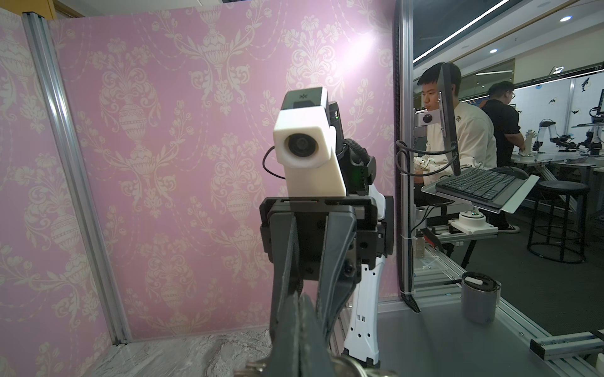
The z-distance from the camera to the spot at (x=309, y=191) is 7.4 inches.
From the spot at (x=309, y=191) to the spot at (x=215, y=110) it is 22.4 inches.
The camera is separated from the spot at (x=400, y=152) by 25.2 inches.
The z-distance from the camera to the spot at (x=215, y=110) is 25.3 inches.
